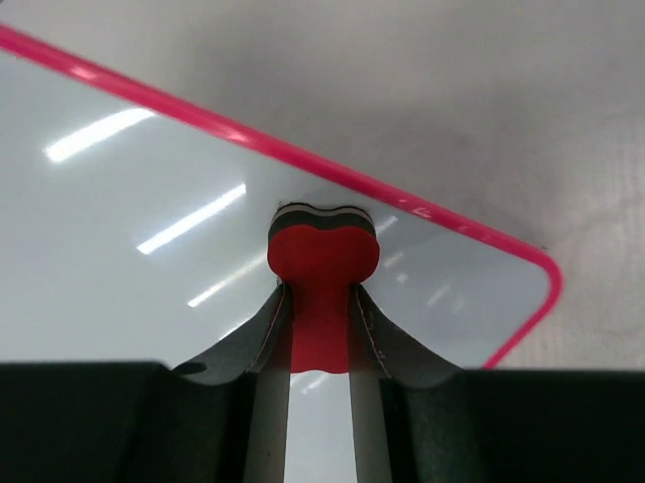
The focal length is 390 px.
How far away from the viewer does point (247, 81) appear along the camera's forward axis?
0.274 meters

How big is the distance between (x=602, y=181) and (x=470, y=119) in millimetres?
70

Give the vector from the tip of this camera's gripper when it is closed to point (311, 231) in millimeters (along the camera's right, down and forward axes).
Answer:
(-3, -23, -14)

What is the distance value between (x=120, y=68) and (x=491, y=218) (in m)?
0.325

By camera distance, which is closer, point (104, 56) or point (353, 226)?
point (353, 226)

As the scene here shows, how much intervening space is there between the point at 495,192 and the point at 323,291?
0.123m

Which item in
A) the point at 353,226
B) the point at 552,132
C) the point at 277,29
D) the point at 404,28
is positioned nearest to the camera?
the point at 353,226

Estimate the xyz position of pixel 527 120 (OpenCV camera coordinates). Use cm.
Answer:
(10.2, -6.3, 19.5)

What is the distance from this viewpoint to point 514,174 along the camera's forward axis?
0.669ft

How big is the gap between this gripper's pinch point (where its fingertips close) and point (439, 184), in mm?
115

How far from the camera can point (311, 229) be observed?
0.135 m

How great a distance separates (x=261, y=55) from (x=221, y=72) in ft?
0.124

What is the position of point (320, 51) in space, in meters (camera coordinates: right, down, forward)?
(-0.002, -0.121, 0.242)

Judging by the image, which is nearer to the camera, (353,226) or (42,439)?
(42,439)

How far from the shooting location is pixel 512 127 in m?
0.199

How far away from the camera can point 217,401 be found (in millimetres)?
45

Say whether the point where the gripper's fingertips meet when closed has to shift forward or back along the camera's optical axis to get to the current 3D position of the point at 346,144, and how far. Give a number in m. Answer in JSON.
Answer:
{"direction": "forward", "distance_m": 0.099}

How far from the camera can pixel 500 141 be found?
0.203 meters

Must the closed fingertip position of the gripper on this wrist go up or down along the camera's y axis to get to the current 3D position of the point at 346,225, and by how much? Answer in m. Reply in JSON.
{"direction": "up", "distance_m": 0.025}

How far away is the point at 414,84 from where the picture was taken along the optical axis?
0.715 ft

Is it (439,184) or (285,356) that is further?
(439,184)

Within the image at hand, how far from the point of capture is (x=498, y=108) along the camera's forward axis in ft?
0.657

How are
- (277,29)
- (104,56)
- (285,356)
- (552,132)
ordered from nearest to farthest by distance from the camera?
1. (285,356)
2. (552,132)
3. (277,29)
4. (104,56)

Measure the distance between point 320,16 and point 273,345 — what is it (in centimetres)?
21.7

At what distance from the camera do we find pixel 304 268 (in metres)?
0.140

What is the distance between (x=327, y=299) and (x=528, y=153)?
13.3cm

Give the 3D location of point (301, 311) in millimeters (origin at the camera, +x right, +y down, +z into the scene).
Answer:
(-8, 24, 147)
